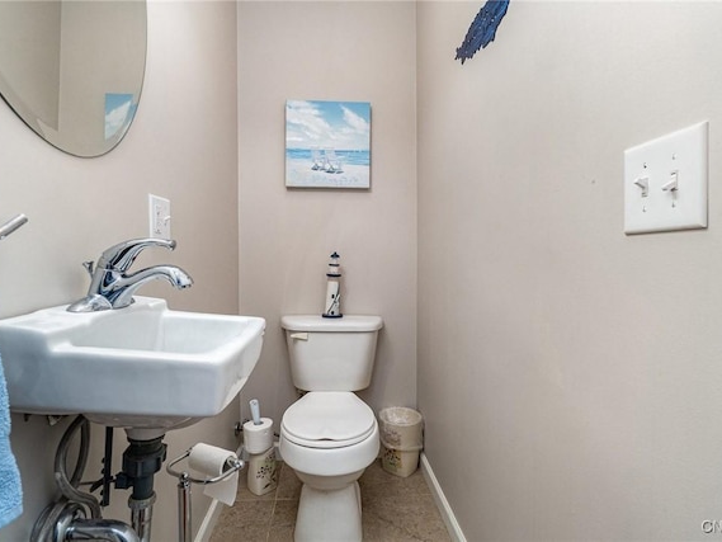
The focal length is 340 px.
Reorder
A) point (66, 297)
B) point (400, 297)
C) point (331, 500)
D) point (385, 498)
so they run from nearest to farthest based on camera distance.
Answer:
point (66, 297) < point (331, 500) < point (385, 498) < point (400, 297)

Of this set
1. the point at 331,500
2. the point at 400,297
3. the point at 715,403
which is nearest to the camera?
the point at 715,403

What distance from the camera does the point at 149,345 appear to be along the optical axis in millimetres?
674

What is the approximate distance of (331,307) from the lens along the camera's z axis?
1586mm

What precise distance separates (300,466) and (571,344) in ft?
2.78

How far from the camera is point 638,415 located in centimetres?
54

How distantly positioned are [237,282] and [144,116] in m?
0.89

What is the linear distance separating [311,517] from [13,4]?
1.44 metres

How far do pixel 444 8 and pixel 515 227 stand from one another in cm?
98

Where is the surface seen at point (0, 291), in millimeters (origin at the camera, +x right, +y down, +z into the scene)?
(-518, 29, 470)

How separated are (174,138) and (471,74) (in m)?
0.94

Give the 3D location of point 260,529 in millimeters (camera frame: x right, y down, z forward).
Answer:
(-369, 945, 1240)

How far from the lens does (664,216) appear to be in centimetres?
49

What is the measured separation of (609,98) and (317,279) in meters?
1.29

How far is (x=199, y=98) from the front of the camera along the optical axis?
1.19 metres

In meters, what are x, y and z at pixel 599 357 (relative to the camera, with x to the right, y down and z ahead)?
(0.41, 0.15, 0.61)

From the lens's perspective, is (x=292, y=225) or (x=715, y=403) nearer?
(x=715, y=403)

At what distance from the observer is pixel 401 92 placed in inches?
67.2

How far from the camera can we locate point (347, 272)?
1679mm

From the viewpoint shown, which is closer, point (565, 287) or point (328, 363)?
point (565, 287)

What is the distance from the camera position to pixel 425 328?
157cm

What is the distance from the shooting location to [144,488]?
63cm

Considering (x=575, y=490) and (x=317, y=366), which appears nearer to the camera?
(x=575, y=490)
